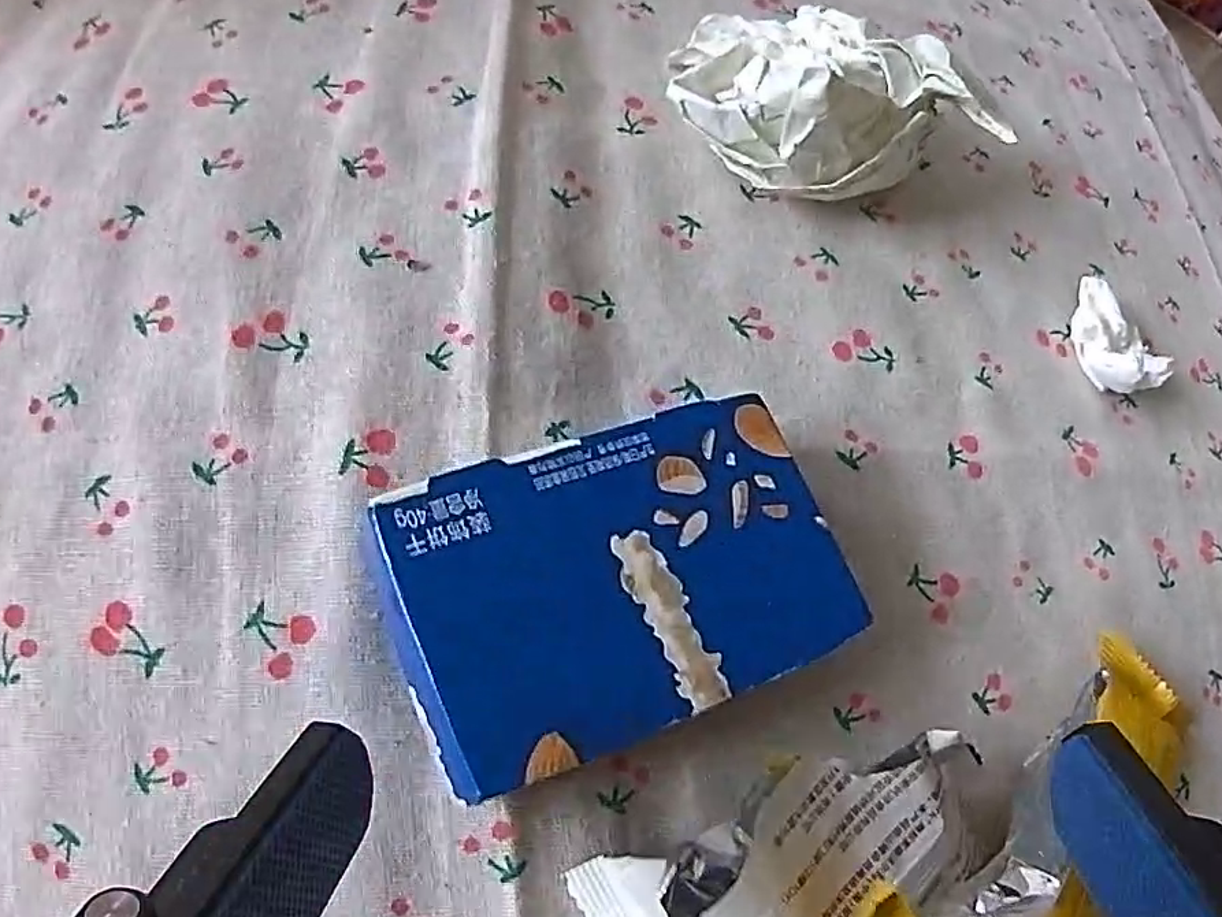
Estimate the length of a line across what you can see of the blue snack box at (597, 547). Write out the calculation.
Actual span ≈ 5.8 cm
Edge pixels: (555, 445), (672, 726)
Span in the image = √((672 − 555)² + (726 − 445)²) = 304 px
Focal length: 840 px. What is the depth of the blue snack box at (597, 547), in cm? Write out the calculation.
Distance from the camera = focal length × actual span ÷ span in the image = 840 × 5.8 ÷ 304 = 16.0 cm
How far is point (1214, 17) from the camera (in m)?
1.20
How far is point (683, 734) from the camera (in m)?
0.17
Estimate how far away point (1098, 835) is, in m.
0.09
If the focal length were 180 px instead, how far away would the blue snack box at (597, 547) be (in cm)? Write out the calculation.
Distance from the camera = focal length × actual span ÷ span in the image = 180 × 5.8 ÷ 304 = 3.4 cm
